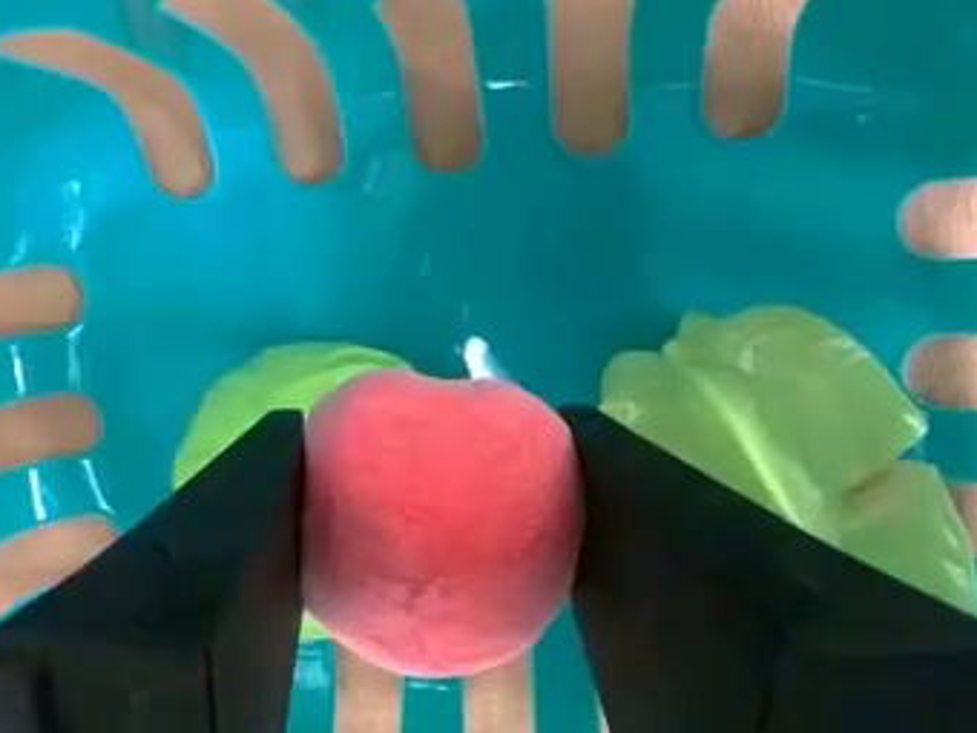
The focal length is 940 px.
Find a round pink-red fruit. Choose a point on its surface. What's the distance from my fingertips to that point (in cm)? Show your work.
Where the fingertips would meet: at (445, 448), depth ≈ 10.9 cm
Round pink-red fruit: at (441, 501), depth ≈ 8.9 cm
Forward = object depth − fingertip depth = 8.9 − 10.9 = -2.0 cm
Right of the fingertips ≈ -0.2 cm
Down from the fingertips ≈ 0.2 cm
Total distance = √(forward² + right² + down²) = √((-2.0)² + (-0.2)² + 0.2²) = 2.0 cm
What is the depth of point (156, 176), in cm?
18.6
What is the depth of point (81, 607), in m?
0.062
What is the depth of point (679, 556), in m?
0.073
